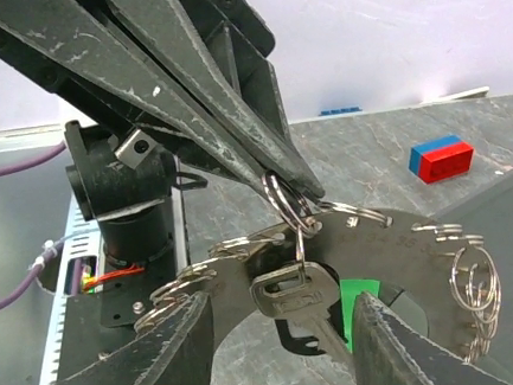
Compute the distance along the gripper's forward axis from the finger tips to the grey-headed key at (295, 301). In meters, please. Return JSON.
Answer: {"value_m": 0.006}
